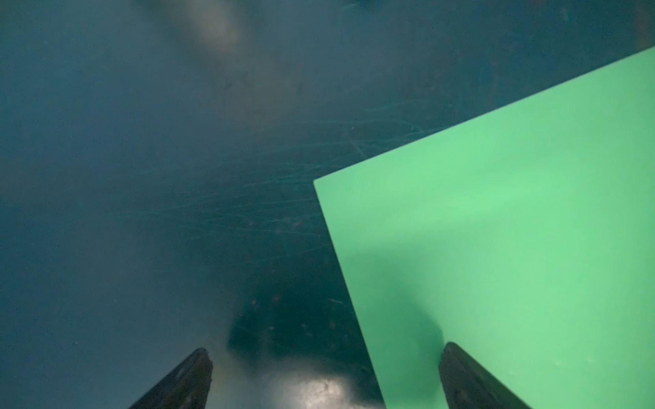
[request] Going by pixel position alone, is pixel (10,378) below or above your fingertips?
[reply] below
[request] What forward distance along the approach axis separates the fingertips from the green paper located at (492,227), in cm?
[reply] 1.9
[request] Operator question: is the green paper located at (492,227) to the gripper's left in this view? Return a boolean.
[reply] false
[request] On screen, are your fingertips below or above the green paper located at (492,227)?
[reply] below
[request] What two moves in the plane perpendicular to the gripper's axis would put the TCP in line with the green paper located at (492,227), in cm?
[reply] 6.9 right, then 4.2 up
